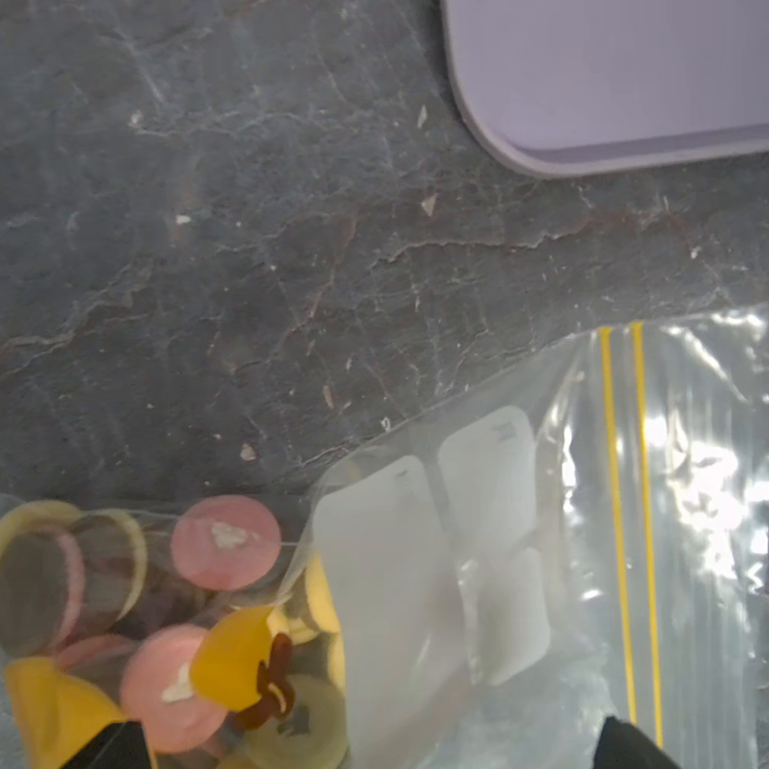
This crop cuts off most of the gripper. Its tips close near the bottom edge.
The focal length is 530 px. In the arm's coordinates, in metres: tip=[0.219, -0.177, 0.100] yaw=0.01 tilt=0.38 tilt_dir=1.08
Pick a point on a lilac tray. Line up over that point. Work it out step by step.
Lilac tray: pixel (591, 84)
Where the gripper would land: (317, 578)
Offset right in the picture ≈ 0.089 m
Offset up in the picture ≈ 0.149 m
Picture right, in the arm's axes = (cos(yaw), sin(yaw)) = (cos(0.01), sin(0.01)) = (1.000, 0.010)
Picture up, in the arm's axes = (-sin(yaw), cos(yaw)) = (-0.010, 1.000)
Move = offset right × picture right + offset up × picture up = 0.089 × (1.000, 0.010) + 0.149 × (-0.010, 1.000) = (0.088, 0.150) m
New position = tip + move = (0.219, -0.177) + (0.088, 0.150) = (0.307, -0.027) m
Distance to move = √(0.088² + 0.150²) = 0.174 m
Lined up before moving (within 0.02 m)? 0.174 ≥ 0.02, so no
